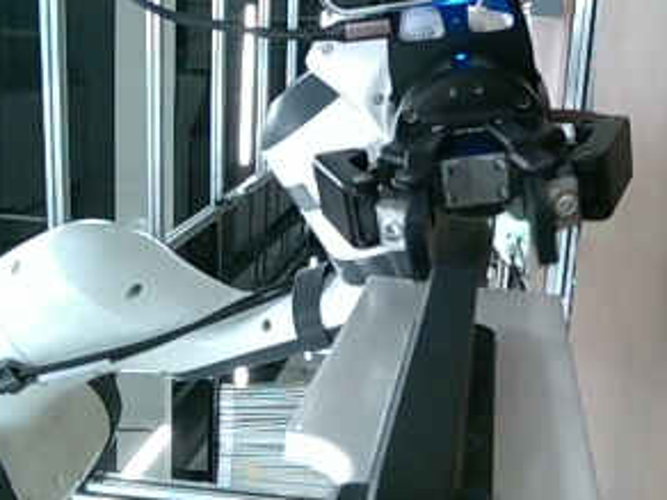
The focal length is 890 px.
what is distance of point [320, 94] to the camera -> 43.9 centimeters
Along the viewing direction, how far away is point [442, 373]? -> 18.0 centimeters
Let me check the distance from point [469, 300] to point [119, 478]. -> 143.3 centimeters
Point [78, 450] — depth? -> 65.5 centimeters
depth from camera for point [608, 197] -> 32.8 centimeters
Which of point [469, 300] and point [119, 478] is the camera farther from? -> point [119, 478]
